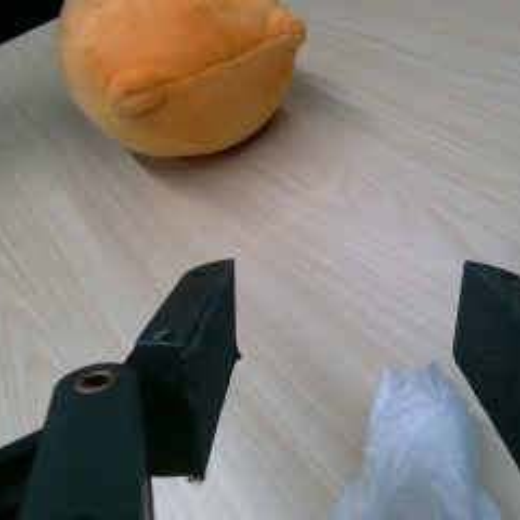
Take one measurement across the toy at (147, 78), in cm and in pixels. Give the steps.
Physical size ~ 11.8 cm
Edge pixels: (66, 78), (289, 78)
Apparent size = 289 - 66 = 223 px
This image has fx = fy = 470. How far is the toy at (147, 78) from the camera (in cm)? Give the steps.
Distance = focal length * physical size / apparent size = 470 * 11.8 / 223 = 24.9 cm
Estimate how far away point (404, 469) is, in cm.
13.2
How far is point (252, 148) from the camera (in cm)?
29.5
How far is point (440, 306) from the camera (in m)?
0.194
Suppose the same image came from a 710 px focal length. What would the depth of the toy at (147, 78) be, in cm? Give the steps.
Distance = focal length * physical size / apparent size = 710 * 11.8 / 223 = 37.6 cm
